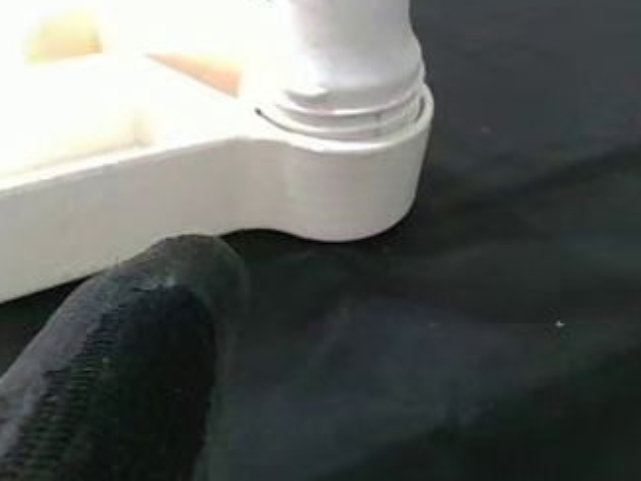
Given 0.1 metres, is point 265,144 nearer the camera than that? Yes or no?
no

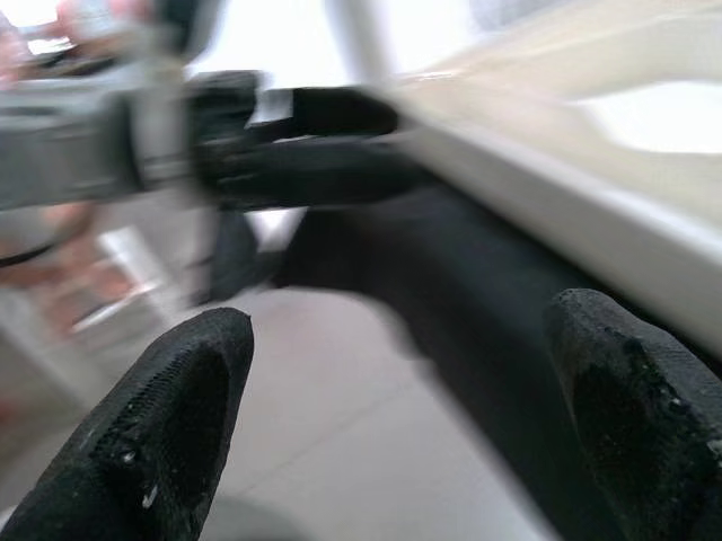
Given 0.13 metres, is point 139,179 nearer the camera than that? Yes or no?
no

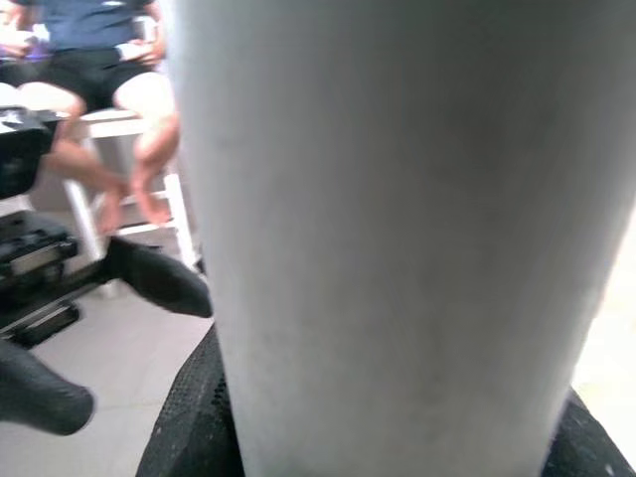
Given 0.05 metres, is point 230,453 nearer the camera than that? Yes or no?
no

